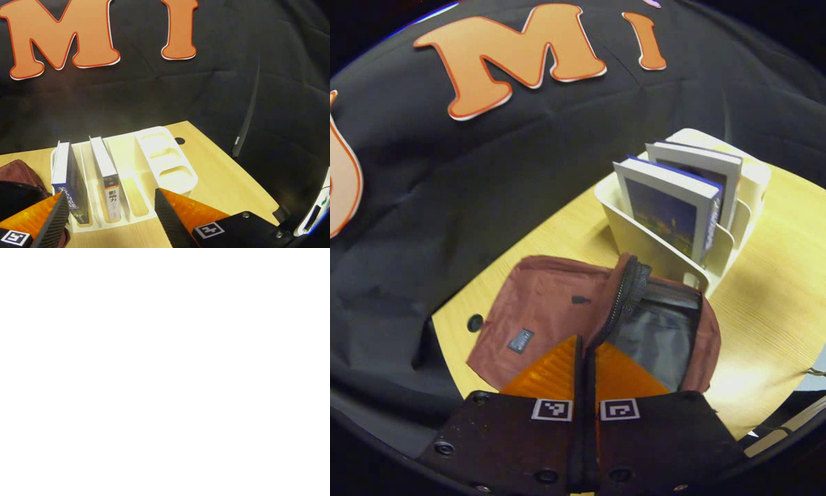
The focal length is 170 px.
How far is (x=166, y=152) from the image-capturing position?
18.25 inches

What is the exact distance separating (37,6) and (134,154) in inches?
22.99

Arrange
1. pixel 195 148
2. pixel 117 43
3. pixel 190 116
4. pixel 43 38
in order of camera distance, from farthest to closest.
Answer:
1. pixel 190 116
2. pixel 195 148
3. pixel 117 43
4. pixel 43 38

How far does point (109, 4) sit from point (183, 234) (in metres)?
0.548

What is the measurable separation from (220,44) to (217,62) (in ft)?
0.300

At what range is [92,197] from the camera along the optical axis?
0.438 meters

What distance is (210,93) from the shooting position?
0.797 metres

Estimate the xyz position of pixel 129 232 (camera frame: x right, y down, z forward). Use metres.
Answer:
(-0.061, 0.319, 0.357)

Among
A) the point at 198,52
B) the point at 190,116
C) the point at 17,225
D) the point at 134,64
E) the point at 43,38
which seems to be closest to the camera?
the point at 17,225

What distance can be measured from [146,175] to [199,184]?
0.672ft

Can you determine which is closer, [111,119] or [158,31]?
[158,31]

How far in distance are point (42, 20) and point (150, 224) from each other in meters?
0.694

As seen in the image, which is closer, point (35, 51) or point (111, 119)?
point (35, 51)

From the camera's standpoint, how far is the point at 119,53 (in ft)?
1.548

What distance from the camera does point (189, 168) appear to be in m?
0.423

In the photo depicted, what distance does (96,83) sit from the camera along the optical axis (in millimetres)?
507

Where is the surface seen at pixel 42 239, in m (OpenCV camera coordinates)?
(-0.059, 0.077, 0.057)

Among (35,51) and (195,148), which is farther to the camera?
(195,148)

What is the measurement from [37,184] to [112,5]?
0.630m

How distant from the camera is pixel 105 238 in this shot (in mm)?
327

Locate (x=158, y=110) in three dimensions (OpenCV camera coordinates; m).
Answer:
(-0.024, -0.062, 0.729)

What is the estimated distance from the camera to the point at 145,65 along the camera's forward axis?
544mm

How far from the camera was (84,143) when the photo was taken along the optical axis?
42.2 cm
